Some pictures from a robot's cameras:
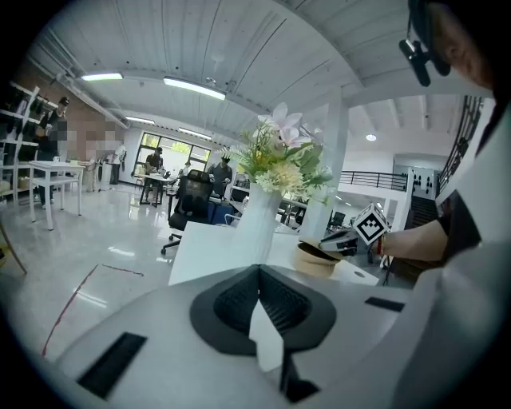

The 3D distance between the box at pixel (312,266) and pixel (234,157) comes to 0.39 m.
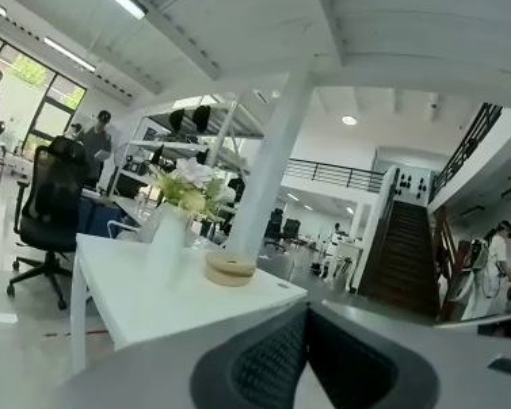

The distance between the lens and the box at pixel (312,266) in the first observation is 0.35 m.
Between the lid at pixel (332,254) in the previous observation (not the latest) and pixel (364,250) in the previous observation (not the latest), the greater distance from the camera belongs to the lid at pixel (332,254) in the previous observation (not the latest).
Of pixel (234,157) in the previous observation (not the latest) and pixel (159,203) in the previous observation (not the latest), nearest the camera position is pixel (234,157) in the previous observation (not the latest).
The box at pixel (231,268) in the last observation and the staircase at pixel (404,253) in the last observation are 4.26 m apart.
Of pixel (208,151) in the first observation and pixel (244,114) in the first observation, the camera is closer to pixel (244,114) in the first observation.
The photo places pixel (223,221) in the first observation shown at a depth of 1.76 m.
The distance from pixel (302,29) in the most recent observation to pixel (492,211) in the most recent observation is 5.01 m.
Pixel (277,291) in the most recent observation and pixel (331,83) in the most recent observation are 2.12 m apart.
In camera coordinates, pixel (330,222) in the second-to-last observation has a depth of 4.92 m.
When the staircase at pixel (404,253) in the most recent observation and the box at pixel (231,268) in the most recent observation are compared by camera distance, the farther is the staircase.
